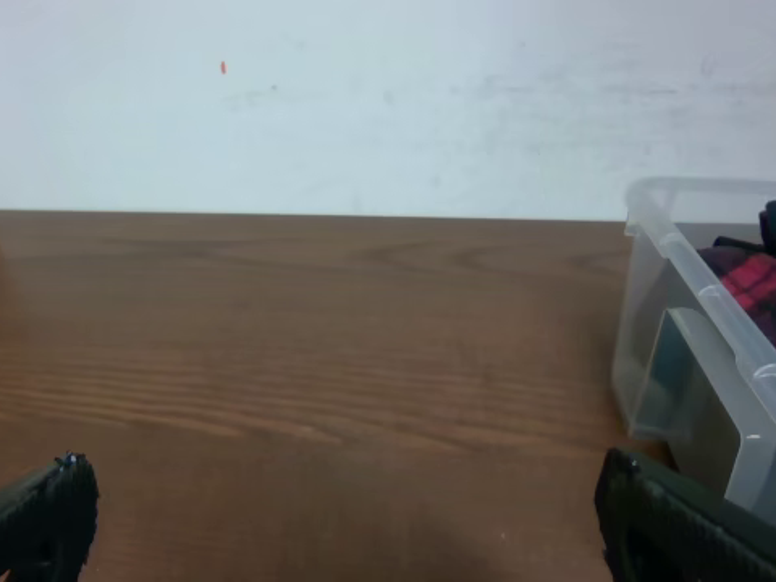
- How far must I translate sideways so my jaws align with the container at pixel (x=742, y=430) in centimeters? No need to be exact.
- Right by 15 cm
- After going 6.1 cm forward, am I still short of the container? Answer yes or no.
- Yes
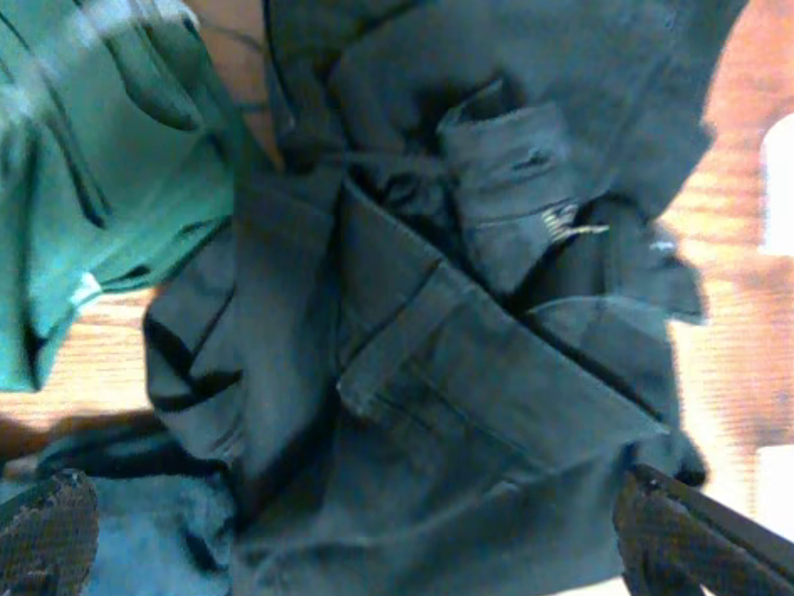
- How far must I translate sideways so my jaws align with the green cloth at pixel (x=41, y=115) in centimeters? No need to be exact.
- Left by 11 cm
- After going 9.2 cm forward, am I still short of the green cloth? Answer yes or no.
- Yes
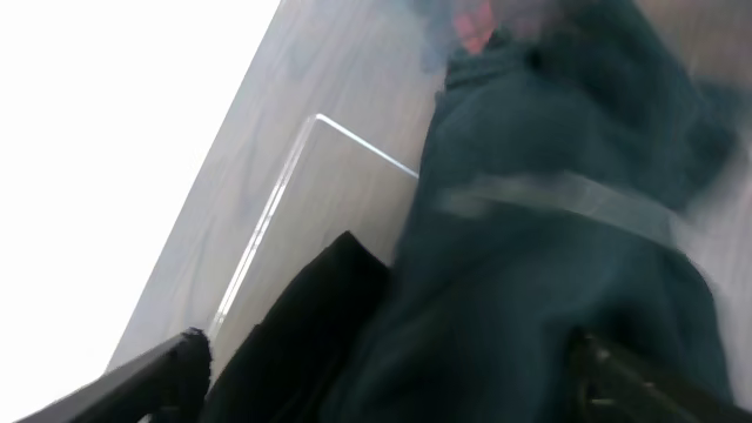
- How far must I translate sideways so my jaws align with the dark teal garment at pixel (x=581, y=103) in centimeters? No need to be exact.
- Right by 8 cm
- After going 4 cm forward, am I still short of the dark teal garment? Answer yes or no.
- Yes
